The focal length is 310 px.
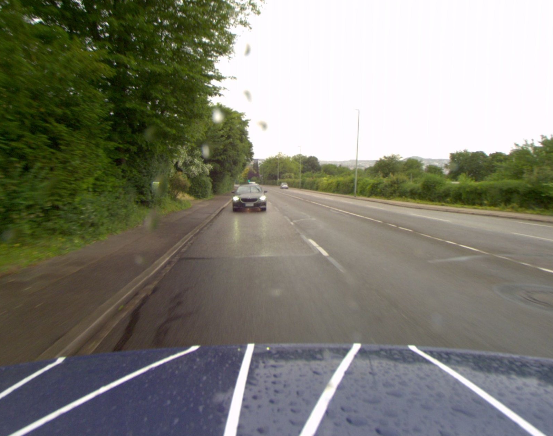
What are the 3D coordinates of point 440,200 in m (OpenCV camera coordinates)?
(11.46, -1.30, 23.25)

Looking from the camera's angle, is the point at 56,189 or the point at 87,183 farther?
the point at 87,183

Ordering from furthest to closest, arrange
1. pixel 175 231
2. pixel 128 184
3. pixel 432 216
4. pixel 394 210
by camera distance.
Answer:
pixel 394 210 > pixel 432 216 > pixel 128 184 > pixel 175 231

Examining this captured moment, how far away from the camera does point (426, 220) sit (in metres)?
12.0

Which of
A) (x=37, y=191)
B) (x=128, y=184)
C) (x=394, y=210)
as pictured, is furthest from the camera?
(x=394, y=210)

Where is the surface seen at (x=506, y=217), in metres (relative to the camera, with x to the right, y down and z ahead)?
(9.87, -0.09, 14.57)

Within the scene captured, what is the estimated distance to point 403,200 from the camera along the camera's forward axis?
24909 millimetres

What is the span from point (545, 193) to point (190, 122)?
1836cm

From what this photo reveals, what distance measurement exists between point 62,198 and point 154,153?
4.52 meters

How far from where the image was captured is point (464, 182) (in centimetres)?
2217

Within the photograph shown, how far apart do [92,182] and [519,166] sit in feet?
82.3

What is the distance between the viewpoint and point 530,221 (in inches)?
527

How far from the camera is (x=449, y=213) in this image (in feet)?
49.4

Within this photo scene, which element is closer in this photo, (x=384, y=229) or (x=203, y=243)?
(x=203, y=243)

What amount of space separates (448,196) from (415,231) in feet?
54.1

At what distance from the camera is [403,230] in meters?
9.34

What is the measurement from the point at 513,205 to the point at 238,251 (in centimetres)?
1799

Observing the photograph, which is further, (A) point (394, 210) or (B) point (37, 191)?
(A) point (394, 210)

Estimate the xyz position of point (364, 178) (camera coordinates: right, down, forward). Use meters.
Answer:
(10.31, -4.84, 38.22)

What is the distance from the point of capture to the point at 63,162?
599 cm

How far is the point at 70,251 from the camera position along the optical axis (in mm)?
6389

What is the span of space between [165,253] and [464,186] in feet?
70.1

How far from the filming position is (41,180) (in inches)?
218
